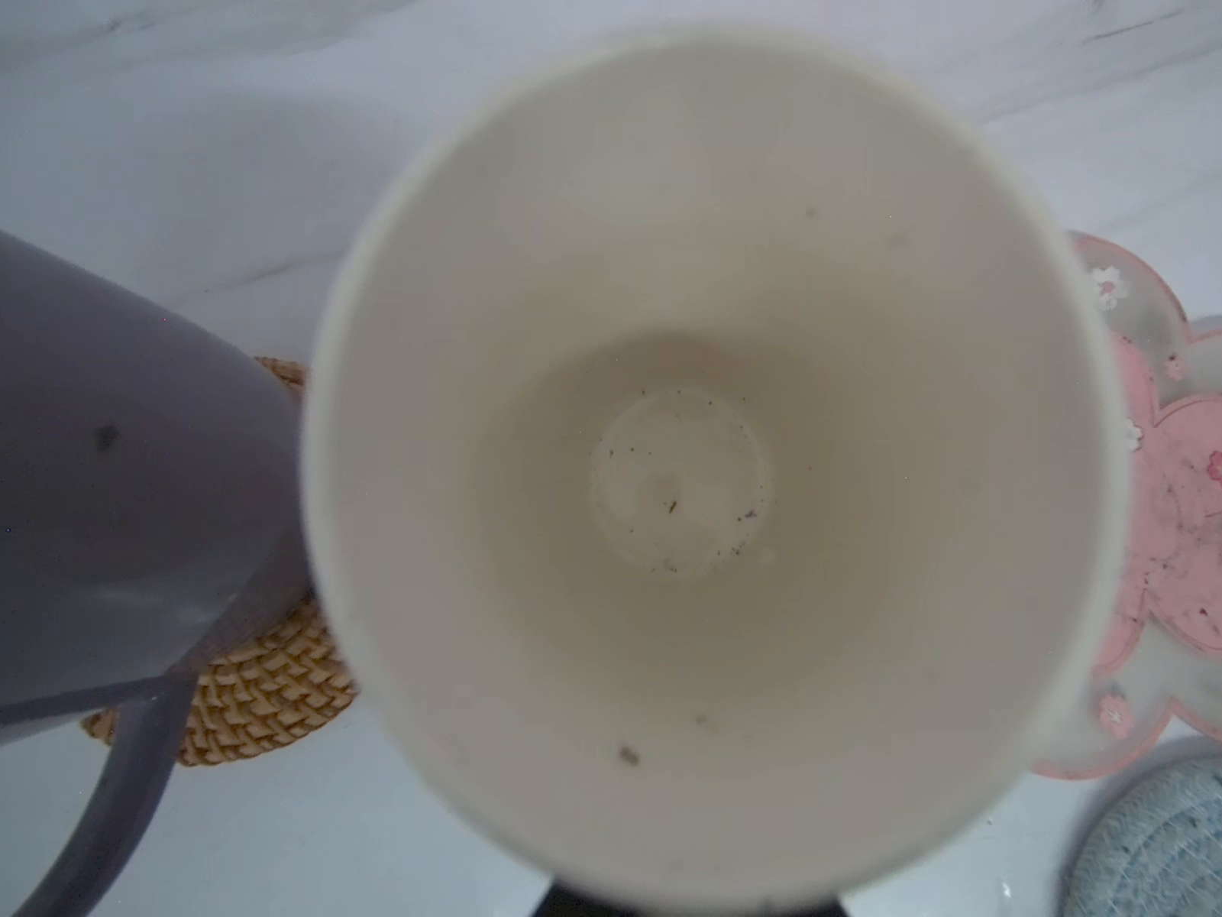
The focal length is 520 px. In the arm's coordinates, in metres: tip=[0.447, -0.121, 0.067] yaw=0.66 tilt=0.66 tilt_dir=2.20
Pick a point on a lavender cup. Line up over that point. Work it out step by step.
Lavender cup: at (81, 492)
Spot straight below the gripper: (679, 673)
Offset right in the picture ≈ -0.091 m
Offset up in the picture ≈ 0.041 m
Picture right, in the arm's axes = (cos(yaw), sin(yaw)) = (cos(0.66), sin(0.66)) = (0.790, 0.613)
Picture up, in the arm's axes = (-sin(yaw), cos(yaw)) = (-0.613, 0.790)
Move = offset right · picture right + offset up · picture up = -0.091 · (0.790, 0.613) + 0.041 · (-0.613, 0.790) = (-0.097, -0.023) m
New position = tip + move = (0.447, -0.121) + (-0.097, -0.023) = (0.350, -0.144) m
Distance to move = √((-0.097)² + (-0.023)²) = 0.100 m
Lined up before the move (within 0.02 m)? 0.100 ≥ 0.02, so no
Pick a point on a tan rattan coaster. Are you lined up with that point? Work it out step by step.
Tan rattan coaster: at (265, 698)
Spot straight below the gripper: (679, 673)
Offset right in the picture ≈ -0.116 m
Offset up in the picture ≈ -0.004 m
Picture right, in the arm's axes = (cos(yaw), sin(yaw)) = (cos(0.66), sin(0.66)) = (0.790, 0.613)
Picture up, in the arm's axes = (-sin(yaw), cos(yaw)) = (-0.613, 0.790)
Move = offset right · picture right + offset up · picture up = -0.116 · (0.790, 0.613) + (-0.004) · (-0.613, 0.790) = (-0.089, -0.074) m
New position = tip + move = (0.447, -0.121) + (-0.089, -0.074) = (0.358, -0.195) m
Distance to move = √((-0.089)² + (-0.074)²) = 0.116 m
Lined up (within 0.02 m)? 0.116 ≥ 0.02, so no
